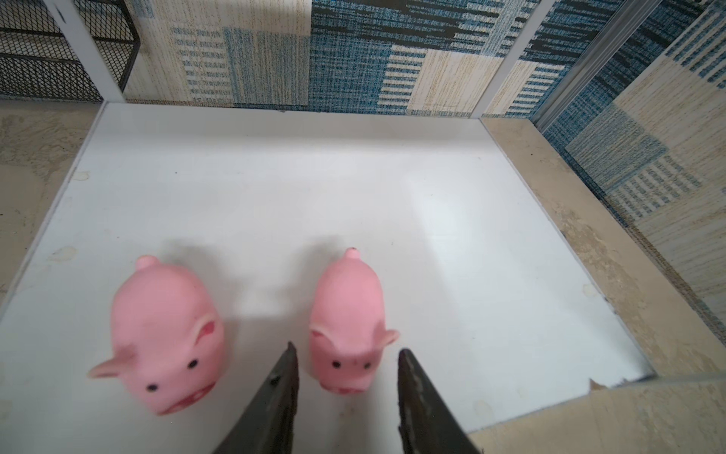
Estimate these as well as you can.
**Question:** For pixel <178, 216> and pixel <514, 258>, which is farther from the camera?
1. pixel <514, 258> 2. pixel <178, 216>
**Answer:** 1

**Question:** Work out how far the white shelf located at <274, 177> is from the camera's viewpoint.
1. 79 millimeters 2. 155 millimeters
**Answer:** 2

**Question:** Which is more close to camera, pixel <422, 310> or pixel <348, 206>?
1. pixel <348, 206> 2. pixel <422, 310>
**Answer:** 2

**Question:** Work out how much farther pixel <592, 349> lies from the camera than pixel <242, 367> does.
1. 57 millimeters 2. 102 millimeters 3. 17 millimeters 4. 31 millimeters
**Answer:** 4

